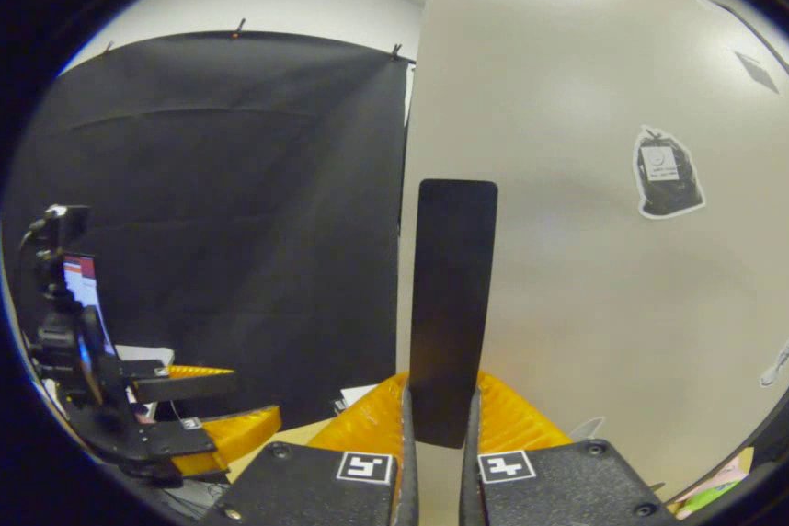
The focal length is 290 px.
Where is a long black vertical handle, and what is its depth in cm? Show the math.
Position in the image: (455, 200)
Edges: (412, 310), (486, 315)
Size in pixels = √((486 − 412)² + (315 − 310)²) = 74 px
Physical size ≈ 3.4 cm
Distance = focal length × physical size ÷ size in pixels = 290 × 3.4 ÷ 74 = 13.3 cm
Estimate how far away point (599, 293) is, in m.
0.13
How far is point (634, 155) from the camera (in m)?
0.12
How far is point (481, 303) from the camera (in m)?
0.12
